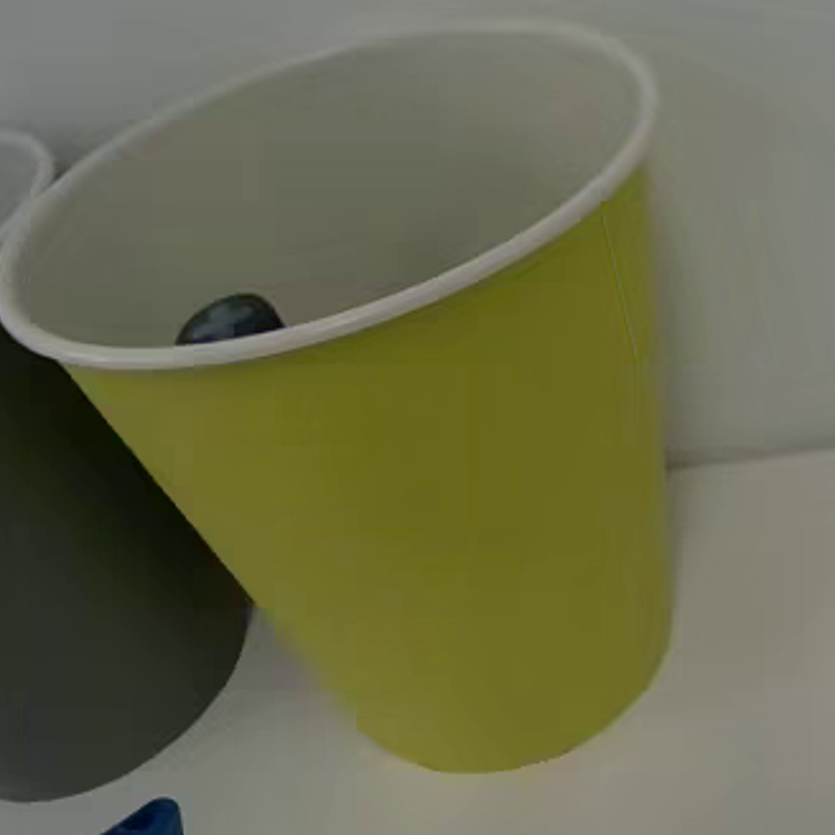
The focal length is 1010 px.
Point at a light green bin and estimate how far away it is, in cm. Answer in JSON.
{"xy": [434, 474], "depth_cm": 28.1}
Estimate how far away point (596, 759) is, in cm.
40.6
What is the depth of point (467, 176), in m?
0.395
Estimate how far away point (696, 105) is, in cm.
38.7
